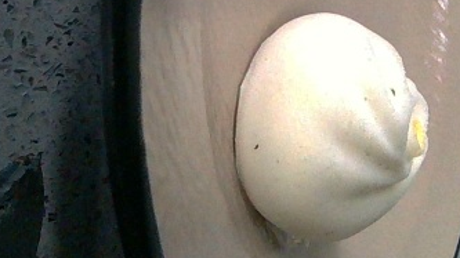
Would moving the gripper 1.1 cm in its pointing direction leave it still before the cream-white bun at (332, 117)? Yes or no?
Yes
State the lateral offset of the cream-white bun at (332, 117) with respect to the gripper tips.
Right: 0.7 in
